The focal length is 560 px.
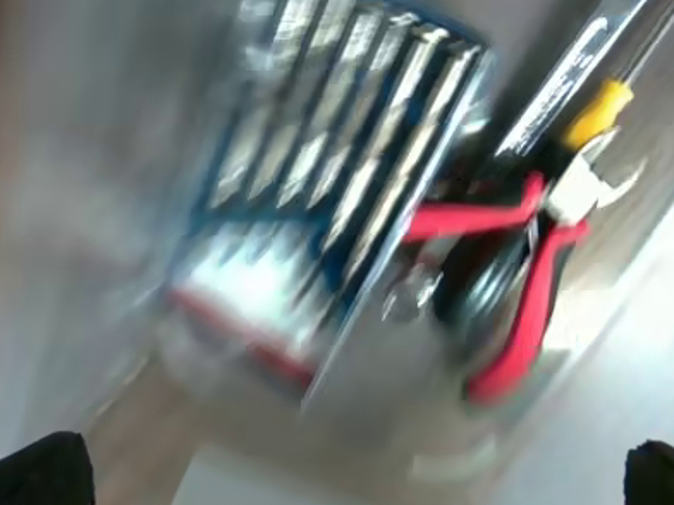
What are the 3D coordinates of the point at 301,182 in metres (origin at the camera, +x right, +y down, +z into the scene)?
(-0.013, -0.025, 0.207)

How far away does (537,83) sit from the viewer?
187 millimetres

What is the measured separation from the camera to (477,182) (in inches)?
7.52

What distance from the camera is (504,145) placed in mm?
190

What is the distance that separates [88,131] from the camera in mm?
213

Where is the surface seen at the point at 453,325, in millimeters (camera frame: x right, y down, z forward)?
(45, 28, 211)

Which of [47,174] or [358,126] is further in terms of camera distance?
[47,174]

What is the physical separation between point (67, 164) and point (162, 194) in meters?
0.038

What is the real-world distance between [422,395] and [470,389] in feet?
0.076

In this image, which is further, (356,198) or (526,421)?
(526,421)

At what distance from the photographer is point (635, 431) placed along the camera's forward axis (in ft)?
0.748

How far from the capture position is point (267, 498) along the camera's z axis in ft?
0.862

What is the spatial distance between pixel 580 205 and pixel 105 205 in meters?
0.175

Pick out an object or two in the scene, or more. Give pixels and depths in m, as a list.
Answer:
- drill-bit case (324, 174): 0.202 m

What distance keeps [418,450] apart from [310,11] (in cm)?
18.3

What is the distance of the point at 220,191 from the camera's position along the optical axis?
0.214 metres

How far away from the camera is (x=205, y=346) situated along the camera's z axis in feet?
0.782
